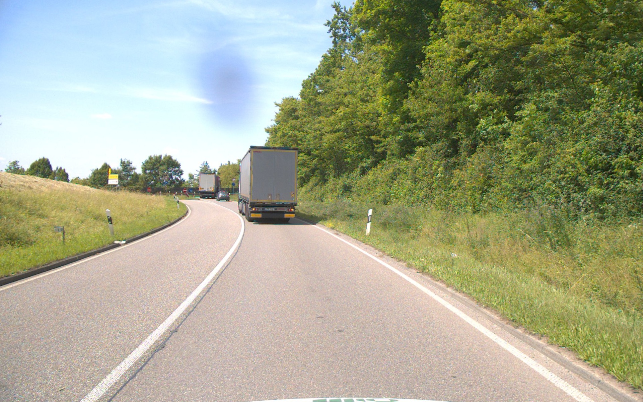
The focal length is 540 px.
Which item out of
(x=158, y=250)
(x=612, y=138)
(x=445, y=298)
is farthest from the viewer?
(x=158, y=250)

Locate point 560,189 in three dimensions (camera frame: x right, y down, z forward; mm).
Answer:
(5410, -174, 12520)

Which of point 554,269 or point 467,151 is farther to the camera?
point 467,151

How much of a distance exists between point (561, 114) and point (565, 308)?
8.40 meters

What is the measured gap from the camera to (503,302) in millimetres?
7200

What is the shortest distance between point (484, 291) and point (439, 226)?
29.5 ft

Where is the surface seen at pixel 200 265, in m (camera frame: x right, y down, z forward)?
(-2.82, 1.44, 12.04)

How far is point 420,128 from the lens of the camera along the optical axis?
2856cm

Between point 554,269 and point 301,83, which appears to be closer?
point 554,269

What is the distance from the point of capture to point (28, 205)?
21395 mm

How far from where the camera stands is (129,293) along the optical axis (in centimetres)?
859

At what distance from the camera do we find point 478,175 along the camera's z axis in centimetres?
1696

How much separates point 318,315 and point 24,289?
5448 mm

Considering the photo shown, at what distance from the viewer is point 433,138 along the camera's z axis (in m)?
25.0

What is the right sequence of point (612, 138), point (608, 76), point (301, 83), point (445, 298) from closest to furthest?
point (445, 298), point (612, 138), point (608, 76), point (301, 83)

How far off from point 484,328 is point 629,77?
728 centimetres

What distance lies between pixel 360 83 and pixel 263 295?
30.9 metres

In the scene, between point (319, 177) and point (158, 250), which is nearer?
point (158, 250)

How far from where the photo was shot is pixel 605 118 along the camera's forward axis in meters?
11.3

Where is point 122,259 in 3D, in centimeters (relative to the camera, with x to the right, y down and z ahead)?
(-514, 146, 1357)

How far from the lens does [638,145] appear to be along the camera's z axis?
10150 mm

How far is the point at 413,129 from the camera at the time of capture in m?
30.6

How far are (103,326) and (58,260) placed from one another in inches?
272
